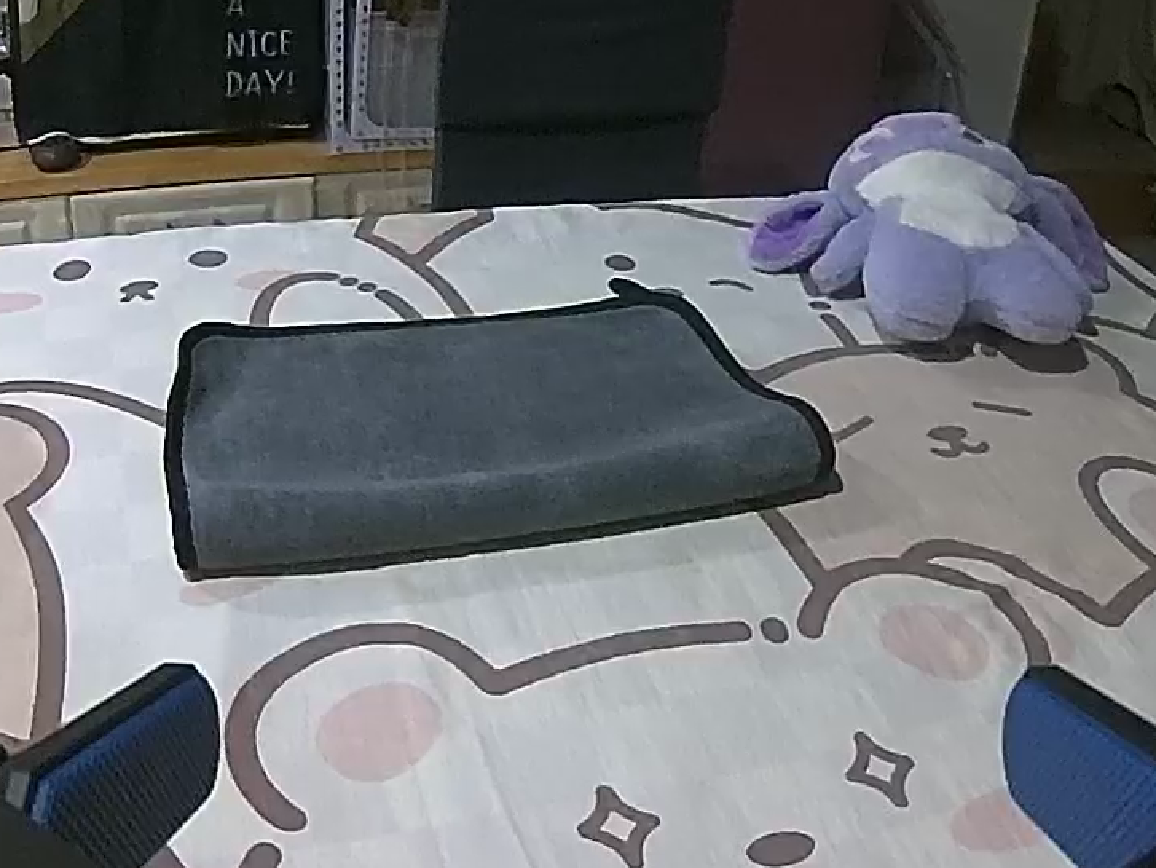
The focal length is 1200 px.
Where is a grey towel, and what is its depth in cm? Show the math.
Location: (361, 441)
Endpoints: (168, 455), (795, 399)
Size in pixels = √((795 − 168)² + (455 − 399)²) = 629 px
Actual size ≈ 30.3 cm
Distance = focal length × actual size ÷ size in pixels = 1200 × 30.3 ÷ 629 = 57.8 cm
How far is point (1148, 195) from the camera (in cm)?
297.9
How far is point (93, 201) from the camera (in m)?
2.093
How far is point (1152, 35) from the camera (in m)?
3.003
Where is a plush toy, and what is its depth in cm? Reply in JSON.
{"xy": [928, 217], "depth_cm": 71.9}
